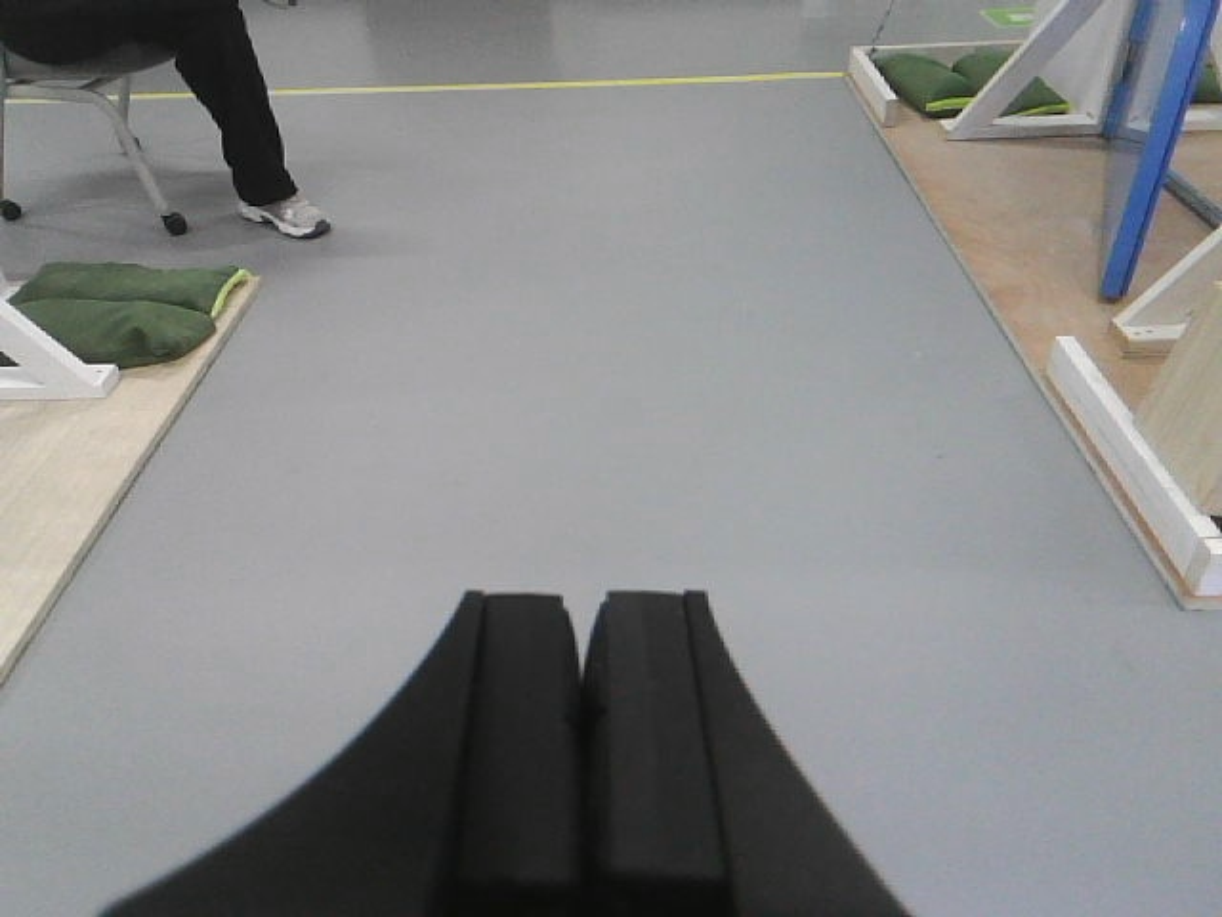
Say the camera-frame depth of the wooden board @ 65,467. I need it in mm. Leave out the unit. 1592
